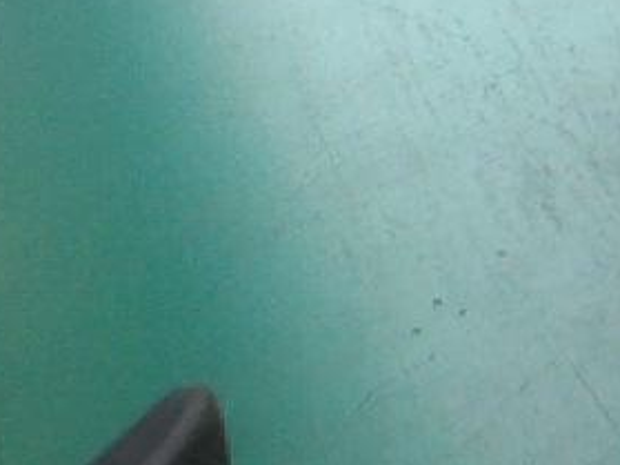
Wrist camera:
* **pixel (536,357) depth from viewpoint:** 361 millimeters
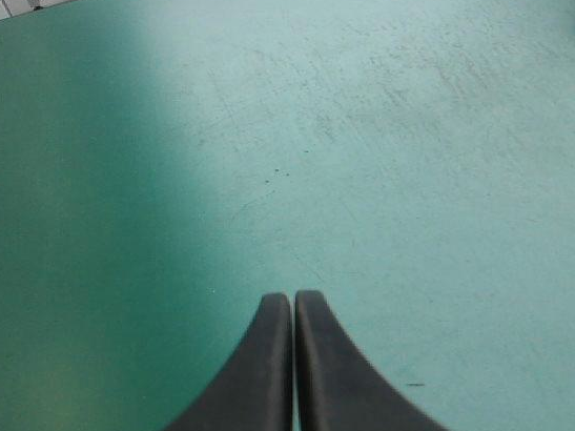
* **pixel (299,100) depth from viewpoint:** 459 millimeters
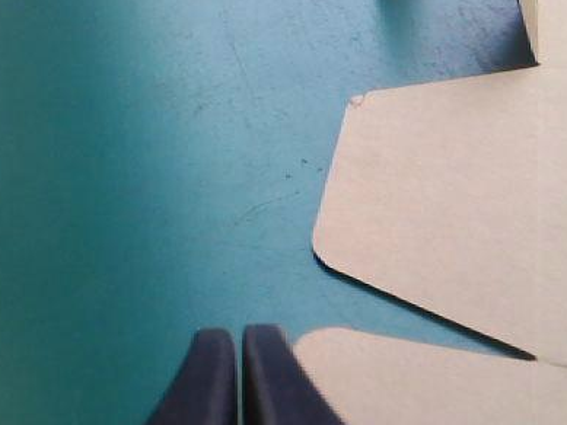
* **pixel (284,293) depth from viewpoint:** 325 millimeters
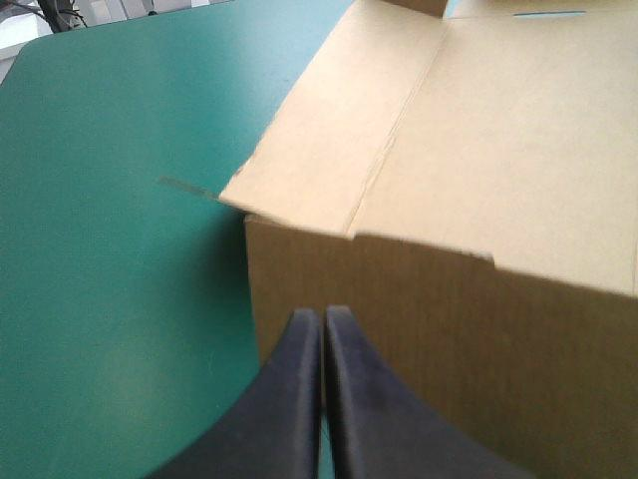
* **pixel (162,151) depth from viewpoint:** 446 millimeters
